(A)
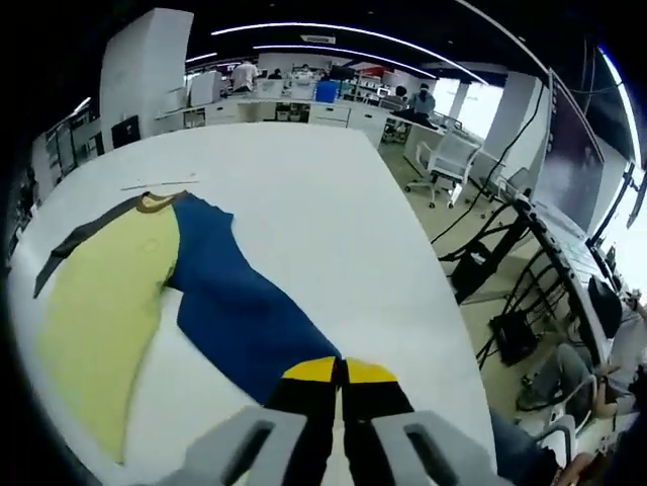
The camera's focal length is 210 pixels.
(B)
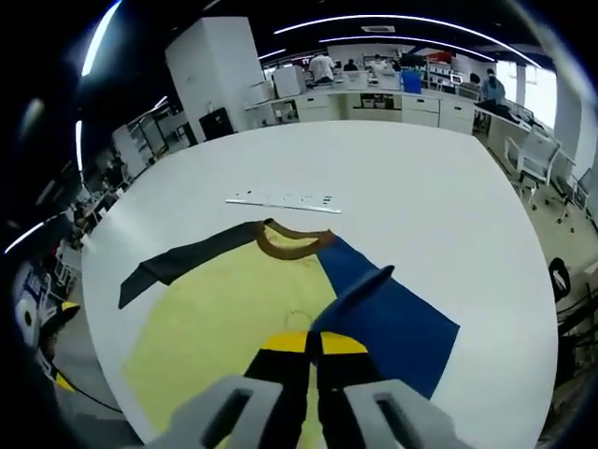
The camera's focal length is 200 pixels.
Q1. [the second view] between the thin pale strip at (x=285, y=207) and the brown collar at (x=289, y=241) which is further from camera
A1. the thin pale strip

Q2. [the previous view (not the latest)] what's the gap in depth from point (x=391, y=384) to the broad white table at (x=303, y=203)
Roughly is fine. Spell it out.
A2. twenty-eight centimetres

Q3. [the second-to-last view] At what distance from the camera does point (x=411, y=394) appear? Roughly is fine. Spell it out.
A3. sixteen centimetres

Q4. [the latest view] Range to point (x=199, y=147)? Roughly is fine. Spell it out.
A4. one hundred seven centimetres

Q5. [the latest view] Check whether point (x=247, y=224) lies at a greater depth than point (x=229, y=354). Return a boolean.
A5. true

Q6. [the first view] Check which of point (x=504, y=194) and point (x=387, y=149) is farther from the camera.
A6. point (x=387, y=149)

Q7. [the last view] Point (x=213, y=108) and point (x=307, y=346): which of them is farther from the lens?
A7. point (x=213, y=108)

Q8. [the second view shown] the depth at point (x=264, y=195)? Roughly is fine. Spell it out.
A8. forty-three centimetres

